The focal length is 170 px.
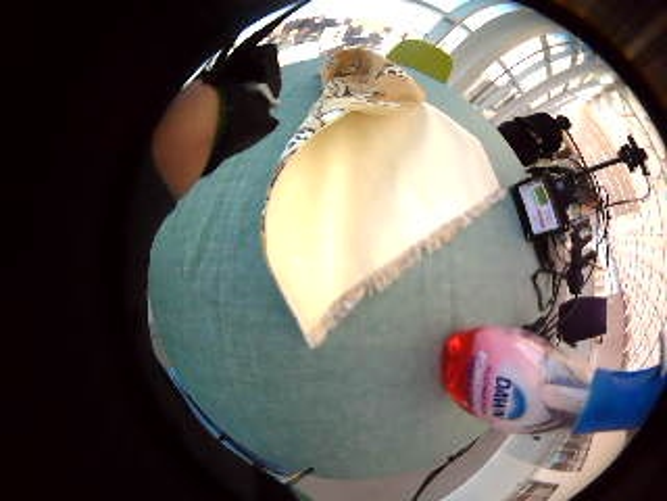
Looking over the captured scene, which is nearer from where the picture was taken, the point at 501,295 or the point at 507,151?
the point at 501,295

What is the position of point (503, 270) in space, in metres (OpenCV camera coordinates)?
(0.179, 0.028, 0.233)

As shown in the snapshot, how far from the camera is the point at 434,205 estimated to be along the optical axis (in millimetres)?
188

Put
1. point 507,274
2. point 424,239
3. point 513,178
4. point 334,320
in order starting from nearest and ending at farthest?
point 334,320 → point 424,239 → point 507,274 → point 513,178

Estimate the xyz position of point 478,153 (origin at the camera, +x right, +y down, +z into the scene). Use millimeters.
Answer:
(160, -182, 253)

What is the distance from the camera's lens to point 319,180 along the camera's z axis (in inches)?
5.40

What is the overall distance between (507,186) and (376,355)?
0.414m

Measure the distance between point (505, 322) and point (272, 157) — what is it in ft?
1.234

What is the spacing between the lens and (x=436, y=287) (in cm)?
17.5

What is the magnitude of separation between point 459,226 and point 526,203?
239 mm

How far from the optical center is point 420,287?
0.548ft

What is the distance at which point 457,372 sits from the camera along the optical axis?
5.42 inches

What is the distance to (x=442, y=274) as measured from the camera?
0.181m

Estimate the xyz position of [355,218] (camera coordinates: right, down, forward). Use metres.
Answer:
(-0.032, -0.030, 0.147)

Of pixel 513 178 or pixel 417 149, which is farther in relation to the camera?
pixel 513 178

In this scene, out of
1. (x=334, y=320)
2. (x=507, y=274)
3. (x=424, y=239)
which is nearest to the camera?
(x=334, y=320)

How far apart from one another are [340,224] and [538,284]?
426 mm

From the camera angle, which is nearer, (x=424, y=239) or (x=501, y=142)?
(x=424, y=239)

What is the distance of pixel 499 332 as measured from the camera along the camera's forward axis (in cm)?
12.0

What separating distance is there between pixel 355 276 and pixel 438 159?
18.3 centimetres

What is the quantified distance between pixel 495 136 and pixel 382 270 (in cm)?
54.6

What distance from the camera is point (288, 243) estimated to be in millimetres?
119

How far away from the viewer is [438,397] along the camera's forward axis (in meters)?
0.147
